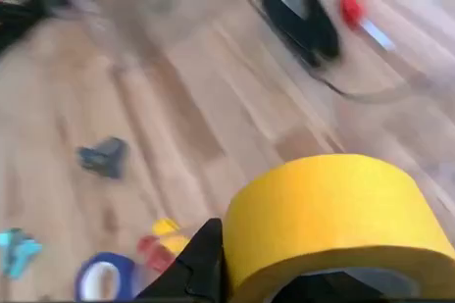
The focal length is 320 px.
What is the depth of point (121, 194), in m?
0.366
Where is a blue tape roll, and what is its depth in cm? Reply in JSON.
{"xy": [107, 261], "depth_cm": 31.3}
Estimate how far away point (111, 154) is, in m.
0.377
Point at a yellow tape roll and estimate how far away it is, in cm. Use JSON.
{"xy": [331, 212], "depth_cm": 6.8}
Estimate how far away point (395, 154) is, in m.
0.268
